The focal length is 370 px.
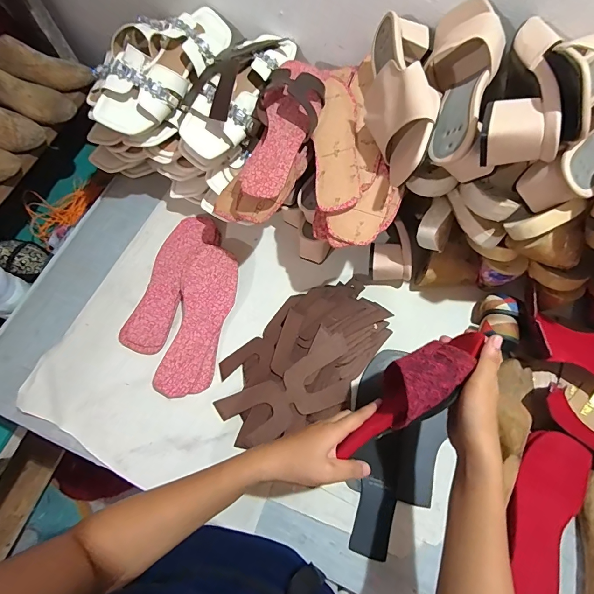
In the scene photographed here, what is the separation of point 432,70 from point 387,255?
25.7 centimetres

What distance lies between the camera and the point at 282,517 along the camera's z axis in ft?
1.609

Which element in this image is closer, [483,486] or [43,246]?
[483,486]

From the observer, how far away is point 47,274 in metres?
0.664

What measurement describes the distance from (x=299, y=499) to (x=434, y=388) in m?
0.256

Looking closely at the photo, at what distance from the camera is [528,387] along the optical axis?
0.510 metres

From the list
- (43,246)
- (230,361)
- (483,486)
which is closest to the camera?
(483,486)

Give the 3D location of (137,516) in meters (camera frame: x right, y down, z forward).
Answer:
(-0.149, 0.206, 0.350)

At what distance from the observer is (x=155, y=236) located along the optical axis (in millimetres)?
667

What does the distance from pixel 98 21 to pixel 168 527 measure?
1.014 metres

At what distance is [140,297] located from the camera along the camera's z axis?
0.625m

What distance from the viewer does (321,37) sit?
593 mm

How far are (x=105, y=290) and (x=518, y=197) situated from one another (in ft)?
2.071

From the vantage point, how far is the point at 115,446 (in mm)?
535

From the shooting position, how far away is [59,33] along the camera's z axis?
2.548ft

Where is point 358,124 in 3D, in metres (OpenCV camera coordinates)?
(0.085, -0.237, 0.505)

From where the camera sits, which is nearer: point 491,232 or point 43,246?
point 491,232

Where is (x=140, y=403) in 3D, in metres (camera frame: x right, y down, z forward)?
(-0.234, 0.160, 0.558)

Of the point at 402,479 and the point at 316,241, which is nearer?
the point at 402,479

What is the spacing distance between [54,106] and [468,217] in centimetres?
77.6

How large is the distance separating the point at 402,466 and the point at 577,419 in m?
0.259

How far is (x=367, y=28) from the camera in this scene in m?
0.549

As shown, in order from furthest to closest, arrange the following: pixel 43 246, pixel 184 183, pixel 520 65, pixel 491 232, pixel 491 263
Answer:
pixel 43 246 → pixel 184 183 → pixel 491 263 → pixel 491 232 → pixel 520 65
